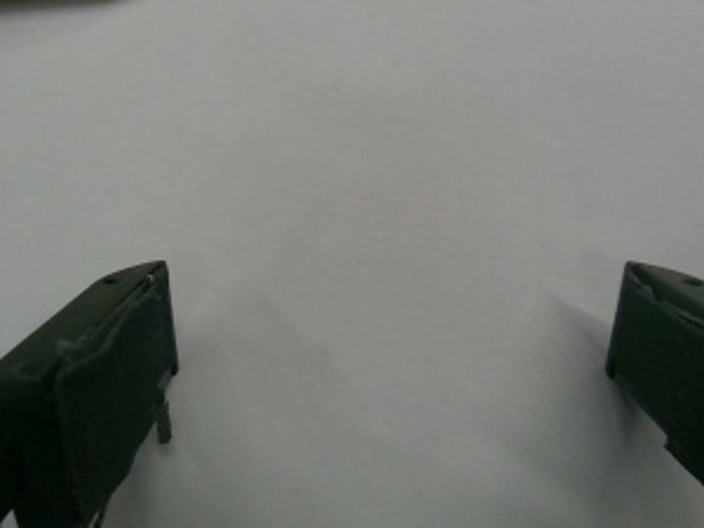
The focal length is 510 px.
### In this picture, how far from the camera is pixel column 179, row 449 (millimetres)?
About 98 millimetres from the camera.

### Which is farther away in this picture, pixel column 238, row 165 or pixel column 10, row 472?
Pixel column 238, row 165 is the farther one.

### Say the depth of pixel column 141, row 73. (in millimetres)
144 millimetres, roughly.

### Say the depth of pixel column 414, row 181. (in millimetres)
Estimated at 131 millimetres.

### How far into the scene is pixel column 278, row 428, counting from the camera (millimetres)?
Close to 105 millimetres.

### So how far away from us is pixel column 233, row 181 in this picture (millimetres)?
About 130 millimetres.

